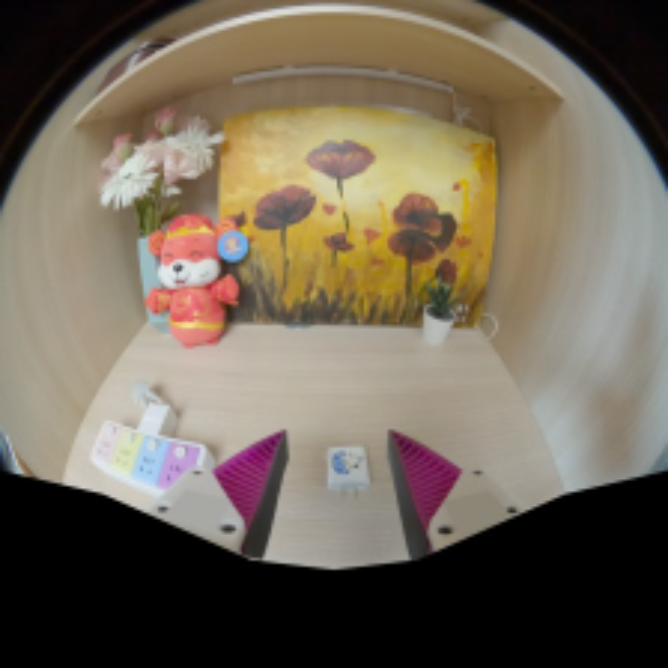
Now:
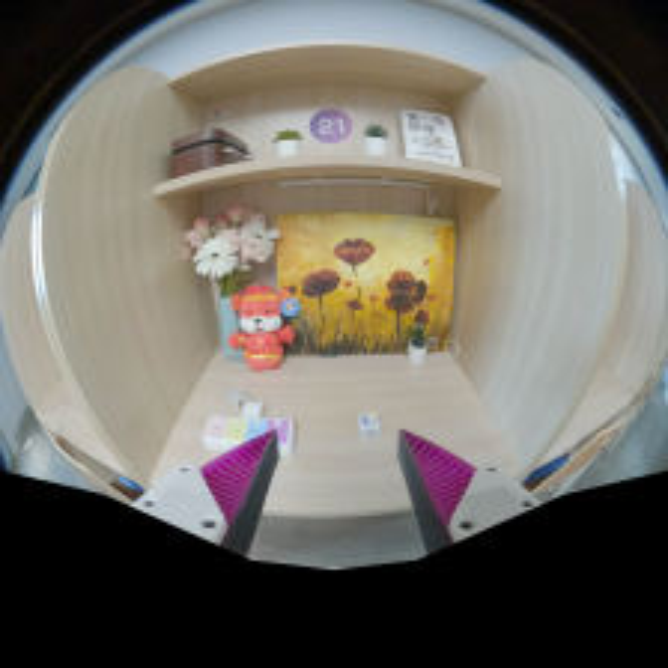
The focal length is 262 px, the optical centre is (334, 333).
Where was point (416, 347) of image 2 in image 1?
[435, 318]
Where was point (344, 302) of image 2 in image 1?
[321, 239]
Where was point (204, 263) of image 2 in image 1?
[109, 190]
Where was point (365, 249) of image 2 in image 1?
[358, 155]
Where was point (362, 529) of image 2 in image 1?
hidden
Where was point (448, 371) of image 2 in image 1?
[482, 360]
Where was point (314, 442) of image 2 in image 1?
hidden
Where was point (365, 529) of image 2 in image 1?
hidden
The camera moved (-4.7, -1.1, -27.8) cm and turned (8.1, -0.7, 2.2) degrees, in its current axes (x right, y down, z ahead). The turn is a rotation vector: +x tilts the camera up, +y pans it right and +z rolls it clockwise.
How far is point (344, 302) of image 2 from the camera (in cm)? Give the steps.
Match in image 1: (321, 239)
Lens distortion: small
Corrected for the turn = (321, 239) rotated by (-8.1, 0.7, -2.2) degrees = (322, 280)
Shift in x = 322 - 344 = -22 px
Pixels from centre = 322 - 334 = -12 px
Depth = (focal length × move right - pixels from centre × move ahead) / shift = (262 × (-4.7) - (-12) × (-27.8)) / (-22) = (-1231.4 - 333.6) / (-22) = -1565 / (-22) = 71.1 cm
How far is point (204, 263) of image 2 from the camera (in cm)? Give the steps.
Match in image 1: (109, 190)
Lens distortion: too large to triangulate
Depth by eye ≈ 53.4 cm
